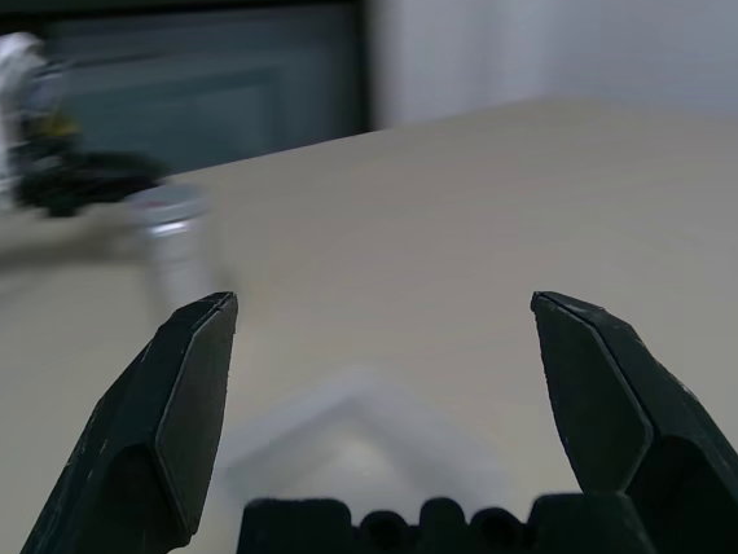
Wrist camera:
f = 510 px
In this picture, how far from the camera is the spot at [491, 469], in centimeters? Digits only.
26.3

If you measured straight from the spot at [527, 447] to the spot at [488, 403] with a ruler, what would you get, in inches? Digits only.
1.5

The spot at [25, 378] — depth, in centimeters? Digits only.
35.4

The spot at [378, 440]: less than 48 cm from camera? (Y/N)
Y

